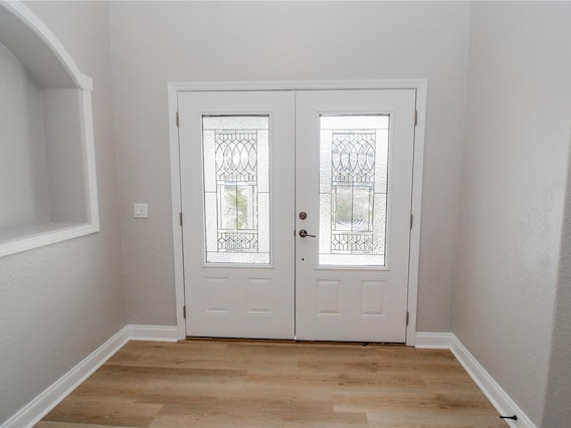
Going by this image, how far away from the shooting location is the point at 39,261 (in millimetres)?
1823

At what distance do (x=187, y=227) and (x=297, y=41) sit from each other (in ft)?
5.64

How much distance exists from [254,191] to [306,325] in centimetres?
122

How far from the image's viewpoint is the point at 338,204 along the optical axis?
7.91 ft

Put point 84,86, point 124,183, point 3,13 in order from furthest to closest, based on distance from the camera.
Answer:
point 124,183
point 84,86
point 3,13

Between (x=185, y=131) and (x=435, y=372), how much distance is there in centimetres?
265

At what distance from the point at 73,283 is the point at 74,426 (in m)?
0.85

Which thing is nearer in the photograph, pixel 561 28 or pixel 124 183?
pixel 561 28

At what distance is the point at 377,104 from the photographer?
2.28m

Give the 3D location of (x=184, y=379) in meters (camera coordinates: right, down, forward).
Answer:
(-0.71, 1.17, 2.12)

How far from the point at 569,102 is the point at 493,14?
3.31ft

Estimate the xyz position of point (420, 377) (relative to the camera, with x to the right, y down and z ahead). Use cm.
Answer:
(96, 116, 208)

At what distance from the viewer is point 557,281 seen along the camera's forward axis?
1.39m

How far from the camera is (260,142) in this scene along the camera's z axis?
2416 millimetres

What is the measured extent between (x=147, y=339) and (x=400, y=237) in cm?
235

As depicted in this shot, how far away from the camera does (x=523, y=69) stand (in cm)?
163

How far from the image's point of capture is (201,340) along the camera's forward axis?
8.58ft

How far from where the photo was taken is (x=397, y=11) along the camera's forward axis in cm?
220

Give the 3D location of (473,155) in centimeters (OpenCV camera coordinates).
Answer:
(139, -43, 213)

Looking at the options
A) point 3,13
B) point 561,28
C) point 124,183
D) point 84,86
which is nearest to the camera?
point 561,28

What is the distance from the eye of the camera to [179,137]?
244cm

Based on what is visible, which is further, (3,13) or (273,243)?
(273,243)

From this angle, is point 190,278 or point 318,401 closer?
point 318,401
